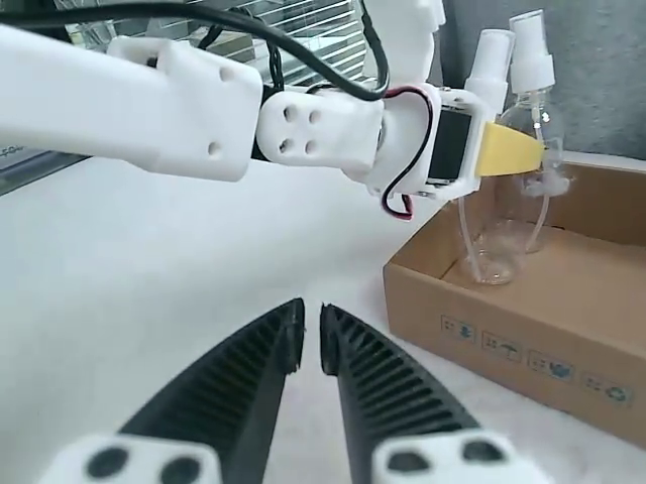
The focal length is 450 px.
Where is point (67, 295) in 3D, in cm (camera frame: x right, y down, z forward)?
(-20.4, 4.1, 35.0)

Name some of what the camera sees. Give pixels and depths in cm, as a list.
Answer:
- held bottle (483, 242): 31.9 cm
- box (525, 314): 19.7 cm

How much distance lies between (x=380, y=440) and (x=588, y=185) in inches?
10.70

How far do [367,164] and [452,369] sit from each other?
125 mm

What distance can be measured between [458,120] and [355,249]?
0.15 m

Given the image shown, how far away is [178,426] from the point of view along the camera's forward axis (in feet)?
0.27

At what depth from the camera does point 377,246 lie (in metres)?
0.34

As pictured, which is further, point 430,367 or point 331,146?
point 430,367

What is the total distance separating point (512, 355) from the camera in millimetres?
215

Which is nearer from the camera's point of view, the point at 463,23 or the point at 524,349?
the point at 524,349

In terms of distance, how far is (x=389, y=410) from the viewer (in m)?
0.09

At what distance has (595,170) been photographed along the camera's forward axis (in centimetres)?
28.6

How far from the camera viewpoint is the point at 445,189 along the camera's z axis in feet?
0.68

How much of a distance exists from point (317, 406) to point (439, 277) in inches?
4.77

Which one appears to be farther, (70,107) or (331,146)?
(331,146)

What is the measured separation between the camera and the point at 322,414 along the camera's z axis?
230 mm

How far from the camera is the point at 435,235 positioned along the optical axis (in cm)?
28.2

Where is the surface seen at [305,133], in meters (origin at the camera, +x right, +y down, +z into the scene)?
(-0.010, -0.038, 0.160)
